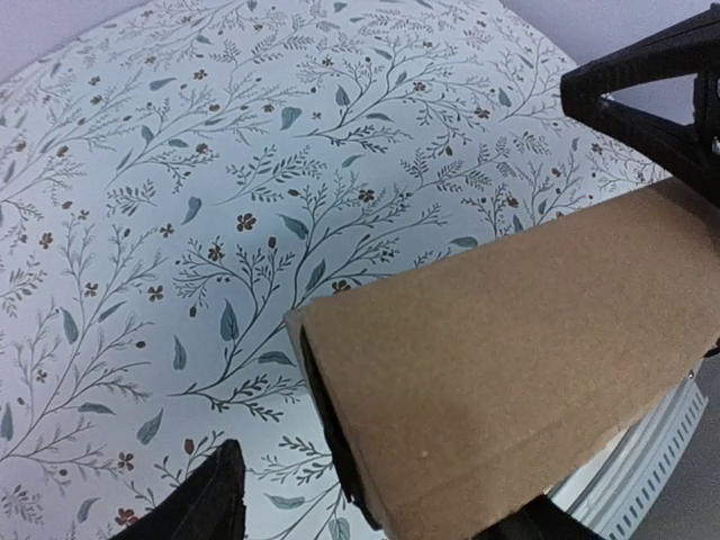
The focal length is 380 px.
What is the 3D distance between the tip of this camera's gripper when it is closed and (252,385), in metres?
0.18

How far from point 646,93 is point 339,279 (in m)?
0.55

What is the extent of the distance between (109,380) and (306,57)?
1.238ft

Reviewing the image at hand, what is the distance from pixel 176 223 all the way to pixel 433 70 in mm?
328

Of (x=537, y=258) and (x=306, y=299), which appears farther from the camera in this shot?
(x=306, y=299)

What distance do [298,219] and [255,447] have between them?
18.0 centimetres

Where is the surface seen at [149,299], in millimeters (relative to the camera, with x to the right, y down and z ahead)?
(-162, 28, 271)

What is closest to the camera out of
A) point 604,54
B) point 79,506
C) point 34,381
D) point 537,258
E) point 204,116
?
point 537,258

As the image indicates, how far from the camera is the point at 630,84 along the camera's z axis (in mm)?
102

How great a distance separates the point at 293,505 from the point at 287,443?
4.6 centimetres

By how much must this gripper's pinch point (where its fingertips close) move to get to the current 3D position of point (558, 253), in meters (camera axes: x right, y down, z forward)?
(0.056, -0.056, 0.004)

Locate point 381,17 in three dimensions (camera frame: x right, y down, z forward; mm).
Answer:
(34, -329, 439)

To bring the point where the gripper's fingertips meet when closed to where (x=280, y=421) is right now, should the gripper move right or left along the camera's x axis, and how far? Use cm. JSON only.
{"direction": "left", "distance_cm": 5.4}

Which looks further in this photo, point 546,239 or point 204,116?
point 204,116

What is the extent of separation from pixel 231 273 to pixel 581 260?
9.87 inches

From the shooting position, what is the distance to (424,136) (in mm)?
362

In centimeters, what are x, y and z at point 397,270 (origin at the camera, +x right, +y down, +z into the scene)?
(3.3, 0.5, 30.6)

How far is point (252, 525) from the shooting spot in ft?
0.72

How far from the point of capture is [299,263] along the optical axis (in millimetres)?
298

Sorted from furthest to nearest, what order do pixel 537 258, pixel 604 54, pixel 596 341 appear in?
pixel 604 54, pixel 537 258, pixel 596 341

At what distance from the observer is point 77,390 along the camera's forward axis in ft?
0.77

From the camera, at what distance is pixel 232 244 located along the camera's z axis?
29.6 centimetres

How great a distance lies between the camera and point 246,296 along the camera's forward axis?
282 mm

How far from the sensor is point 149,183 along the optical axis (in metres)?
0.31

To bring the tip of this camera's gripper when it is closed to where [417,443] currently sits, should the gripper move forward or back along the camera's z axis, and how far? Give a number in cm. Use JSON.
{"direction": "back", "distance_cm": 2.7}

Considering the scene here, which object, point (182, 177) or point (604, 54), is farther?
point (604, 54)

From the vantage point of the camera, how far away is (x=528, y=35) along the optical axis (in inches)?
18.85
